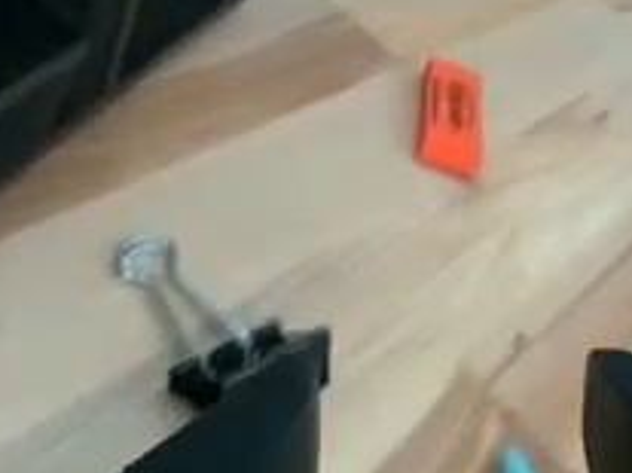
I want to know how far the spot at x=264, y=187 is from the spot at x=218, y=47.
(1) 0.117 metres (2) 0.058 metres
(2)
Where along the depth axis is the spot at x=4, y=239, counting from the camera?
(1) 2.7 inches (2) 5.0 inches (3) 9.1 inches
(3)
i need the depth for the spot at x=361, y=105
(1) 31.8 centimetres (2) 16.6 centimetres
(1)
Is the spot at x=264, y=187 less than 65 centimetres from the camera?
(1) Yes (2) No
(1)
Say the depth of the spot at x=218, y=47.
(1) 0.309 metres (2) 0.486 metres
(1)
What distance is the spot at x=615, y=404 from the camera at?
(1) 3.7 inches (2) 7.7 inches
(1)
